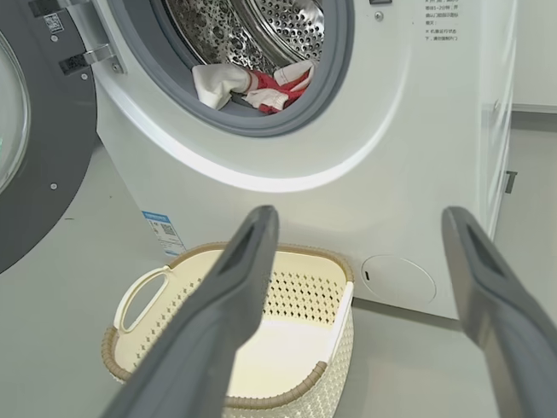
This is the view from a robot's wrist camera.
The surface at (171, 364) sits 2.6 in from the camera.
The camera sees the basket at (300, 411) at a depth of 17.2 in.
The surface at (43, 246) lies at roughly 39.2 in from the camera.
The distance of the basket at (300, 411) from the surface at (476, 107) is about 13.4 in.
distance from the surface at (171, 364) to the surface at (348, 107) is roughly 15.9 in
The surface at (420, 158) has a depth from the camera of 16.2 in.
Seen from the camera, the surface at (348, 107) lies at a depth of 17.2 in.
In this image, the surface at (209, 240) is behind the surface at (476, 107) by roughly 14.3 in.
